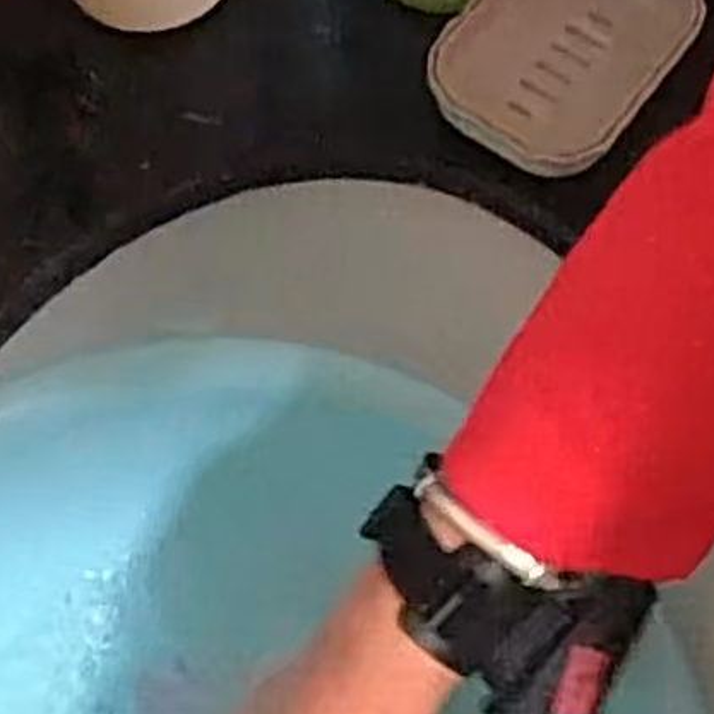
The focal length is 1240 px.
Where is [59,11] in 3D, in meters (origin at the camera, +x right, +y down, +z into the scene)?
(-0.132, -0.153, 0.539)

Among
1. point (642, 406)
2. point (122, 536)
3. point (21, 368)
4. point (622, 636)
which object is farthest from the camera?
point (122, 536)

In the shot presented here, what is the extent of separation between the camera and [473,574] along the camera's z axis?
37.3 cm

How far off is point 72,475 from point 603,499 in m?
0.24

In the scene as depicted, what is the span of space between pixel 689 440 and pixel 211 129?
0.26 metres

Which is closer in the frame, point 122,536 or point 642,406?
point 642,406

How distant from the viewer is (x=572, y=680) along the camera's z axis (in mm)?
398

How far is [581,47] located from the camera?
0.52 meters

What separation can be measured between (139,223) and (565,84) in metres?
0.19

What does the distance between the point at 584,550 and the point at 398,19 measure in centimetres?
26.8

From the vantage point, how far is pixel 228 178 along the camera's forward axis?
1.704 feet

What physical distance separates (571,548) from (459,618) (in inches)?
1.55

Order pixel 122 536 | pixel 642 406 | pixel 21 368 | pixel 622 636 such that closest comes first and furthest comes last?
pixel 642 406, pixel 622 636, pixel 21 368, pixel 122 536

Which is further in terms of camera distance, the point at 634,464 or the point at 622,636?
the point at 622,636

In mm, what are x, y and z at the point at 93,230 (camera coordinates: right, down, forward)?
(-109, -53, 510)

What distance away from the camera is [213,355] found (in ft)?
1.62

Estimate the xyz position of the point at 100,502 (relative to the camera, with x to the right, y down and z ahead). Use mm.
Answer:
(-108, 61, 530)

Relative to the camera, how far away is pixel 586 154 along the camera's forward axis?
505 millimetres

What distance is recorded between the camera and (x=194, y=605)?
0.55m

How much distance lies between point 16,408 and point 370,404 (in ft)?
0.45

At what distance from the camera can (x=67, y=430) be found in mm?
491

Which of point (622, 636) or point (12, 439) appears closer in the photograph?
point (622, 636)

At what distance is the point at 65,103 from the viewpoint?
0.53 meters
